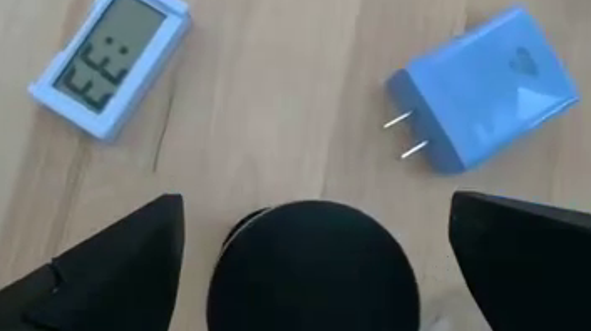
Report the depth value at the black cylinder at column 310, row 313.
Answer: It's about 0.112 m away.
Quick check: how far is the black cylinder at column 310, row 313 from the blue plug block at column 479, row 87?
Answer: Somewhere around 0.126 m.
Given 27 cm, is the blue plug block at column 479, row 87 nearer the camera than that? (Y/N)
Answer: Y
